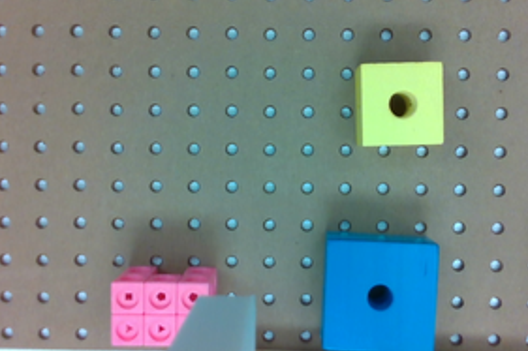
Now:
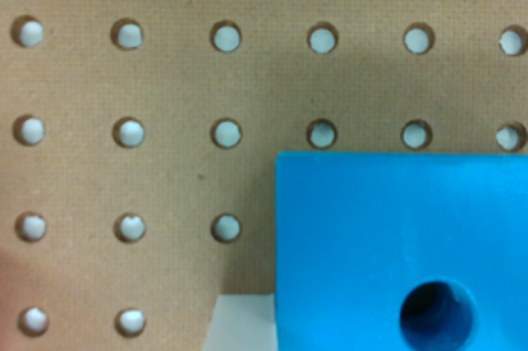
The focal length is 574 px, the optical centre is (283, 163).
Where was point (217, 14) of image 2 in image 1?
[304, 179]
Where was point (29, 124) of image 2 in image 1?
[230, 221]
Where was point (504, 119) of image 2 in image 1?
[417, 220]
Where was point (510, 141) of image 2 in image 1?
[420, 228]
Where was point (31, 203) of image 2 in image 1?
[231, 252]
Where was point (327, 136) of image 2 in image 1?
[347, 226]
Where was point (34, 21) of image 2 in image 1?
[233, 181]
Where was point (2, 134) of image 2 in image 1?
[221, 225]
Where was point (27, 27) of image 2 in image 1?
[230, 184]
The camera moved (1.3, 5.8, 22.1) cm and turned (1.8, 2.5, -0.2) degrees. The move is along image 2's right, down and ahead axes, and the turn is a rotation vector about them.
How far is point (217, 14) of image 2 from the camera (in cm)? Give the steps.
In image 1: (304, 179)
Lens distortion: small
With the camera's turn undone = (304, 179) rotated by (-1.8, -2.5, 0.2) degrees = (279, 197)
Disparity in y = 197 - 14 = 183 px
Pixels from centre = 197 - 163 = 34 px
Depth = (focal length * move down - pixels from centre * move ahead) / disparity = (574 * 5.8 - 34 * 22.1) / 183 = (3329.2 - 751.4) / 183 = 2577.8 / 183 = 14.1 cm
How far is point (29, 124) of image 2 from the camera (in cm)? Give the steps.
In image 1: (230, 221)
Lens distortion: small
With the camera's turn undone = (230, 221) rotated by (-1.8, -2.5, 0.2) degrees = (204, 239)
Disparity in x = 204 - 29 = 175 px
Pixels from centre = 204 - 283 = -79 px
Depth = (focal length * move right - pixels from centre * move ahead) / disparity = (574 * 1.3 - (-79) * 22.1) / 175 = (746.2 - (-1745.9)) / 175 = 2492.1 / 175 = 14.2 cm
